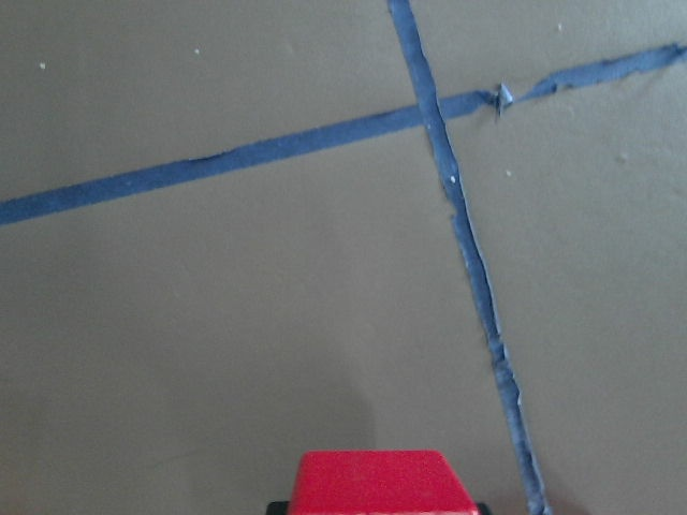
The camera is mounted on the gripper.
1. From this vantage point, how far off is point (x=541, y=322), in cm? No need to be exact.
Looks like 22 cm.
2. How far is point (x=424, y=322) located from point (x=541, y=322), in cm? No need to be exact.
Just about 5 cm.
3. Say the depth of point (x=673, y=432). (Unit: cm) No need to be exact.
About 22 cm from the camera.
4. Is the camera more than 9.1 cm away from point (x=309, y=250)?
Yes.
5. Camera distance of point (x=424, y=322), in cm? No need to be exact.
The camera is 22 cm from point (x=424, y=322).
